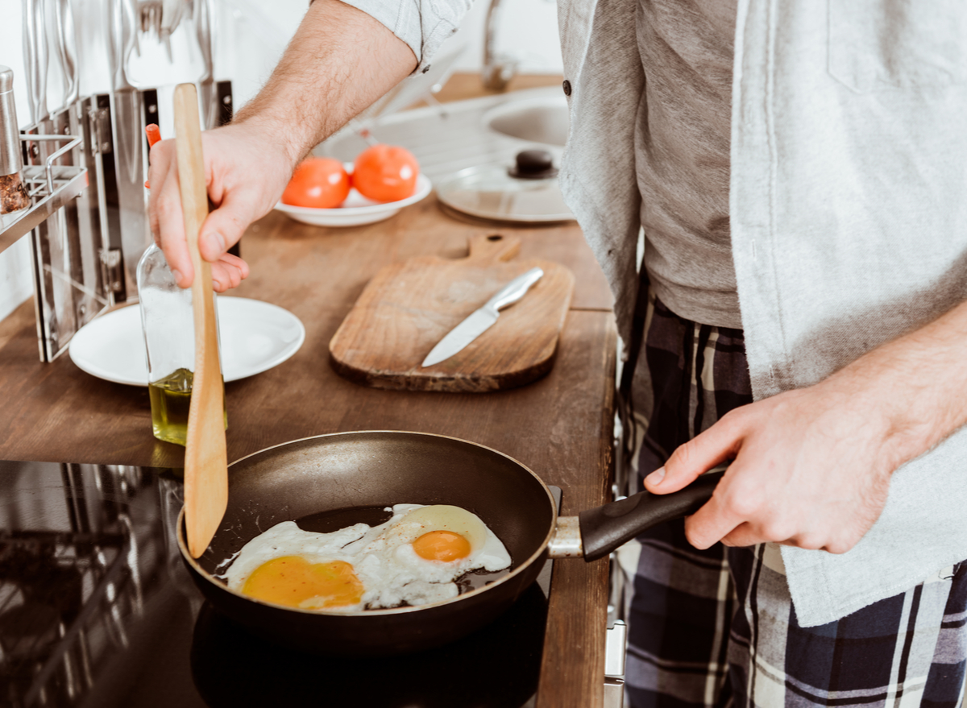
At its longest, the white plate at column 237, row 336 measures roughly 20.3 cm.
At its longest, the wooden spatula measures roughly 28.6 cm.
